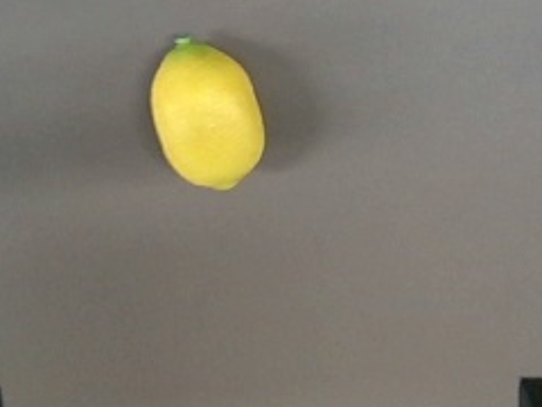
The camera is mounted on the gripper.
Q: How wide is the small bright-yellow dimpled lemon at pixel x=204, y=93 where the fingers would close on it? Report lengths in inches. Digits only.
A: 2.3
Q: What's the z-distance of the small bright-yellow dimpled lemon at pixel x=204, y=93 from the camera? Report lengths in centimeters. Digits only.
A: 49.3
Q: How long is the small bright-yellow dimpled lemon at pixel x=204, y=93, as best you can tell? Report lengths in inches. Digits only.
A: 3.7
